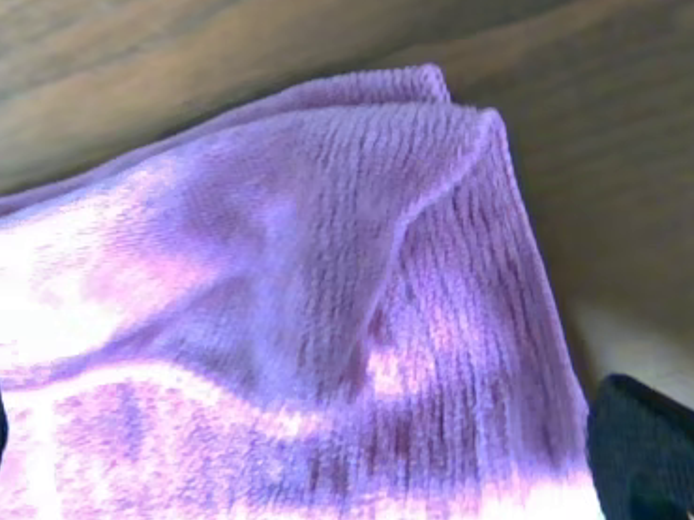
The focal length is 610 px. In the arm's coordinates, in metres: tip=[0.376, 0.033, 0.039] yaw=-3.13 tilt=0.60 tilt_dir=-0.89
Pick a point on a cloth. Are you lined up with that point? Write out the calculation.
Cloth: pixel (252, 308)
Where the gripper would land if lowered vertically: (349, 373)
Gap right in the picture ≈ -0.024 m
Gap up in the picture ≈ 0.010 m
Picture right, in the arm's axes = (cos(yaw), sin(yaw)) = (cos(-3.13), sin(-3.13)) = (-1.000, -0.012)
Picture up, in the arm's axes = (-sin(yaw), cos(yaw)) = (0.012, -1.000)
Move = gap right · picture right + gap up · picture up = -0.024 · (-1.000, -0.012) + 0.010 · (0.012, -1.000) = (0.024, -0.010) m
New position = tip + move = (0.376, 0.033) + (0.024, -0.010) = (0.400, 0.023) m
Length of the move = √(0.024² + (-0.010)²) = 0.026 m
Lined up (within 0.02 m)? 0.026 ≥ 0.02, so no
